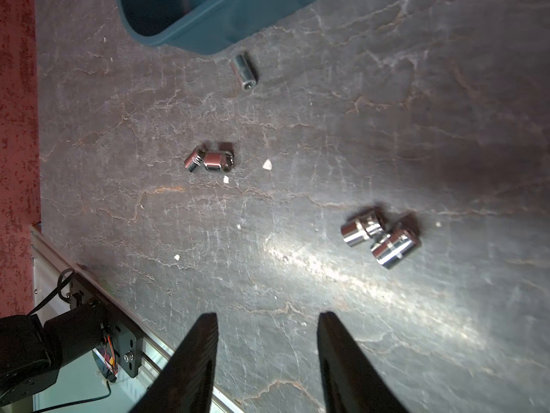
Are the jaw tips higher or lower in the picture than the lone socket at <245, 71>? Lower
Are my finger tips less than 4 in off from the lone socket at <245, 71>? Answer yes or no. No
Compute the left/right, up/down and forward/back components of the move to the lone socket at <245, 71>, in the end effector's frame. Left by 0.7 in, up by 2.9 in and forward by 6.3 in
